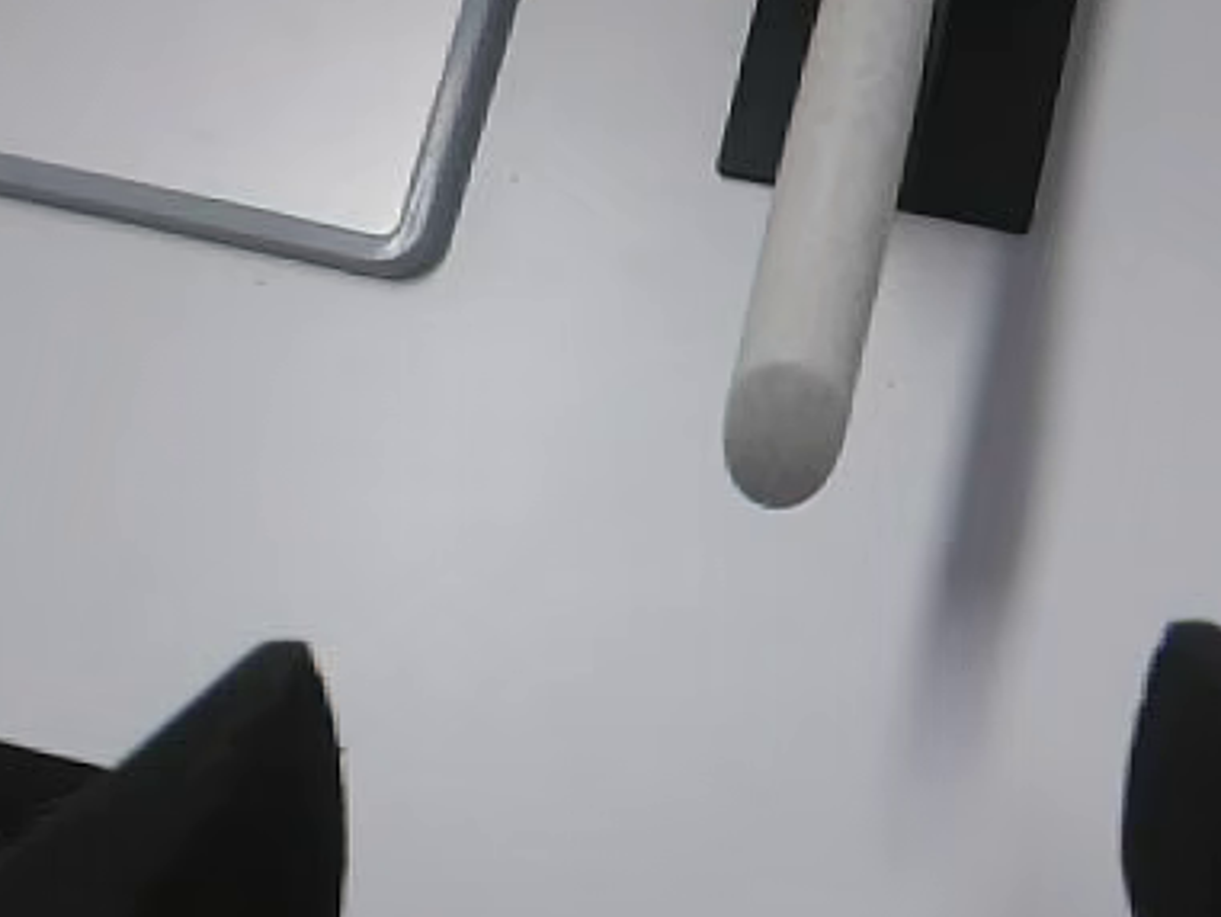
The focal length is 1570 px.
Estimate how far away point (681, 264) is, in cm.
38.0
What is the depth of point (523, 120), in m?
0.389
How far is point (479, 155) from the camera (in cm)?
38.8
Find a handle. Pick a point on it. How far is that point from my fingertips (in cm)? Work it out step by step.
Where the fingertips would meet: at (741, 761), depth ≈ 12.1 cm
Handle: at (860, 88), depth ≈ 23.3 cm
Ahead = object depth - fingertip depth = 23.3 - 12.1 = 11.2 cm
Right of the fingertips ≈ 1.7 cm
Down from the fingertips ≈ -7.6 cm
Total distance = sqrt(ahead^2 + right^2 + down^2) = sqrt(11.2^2 + 1.7^2 + (-7.6)^2) = 13.6 cm
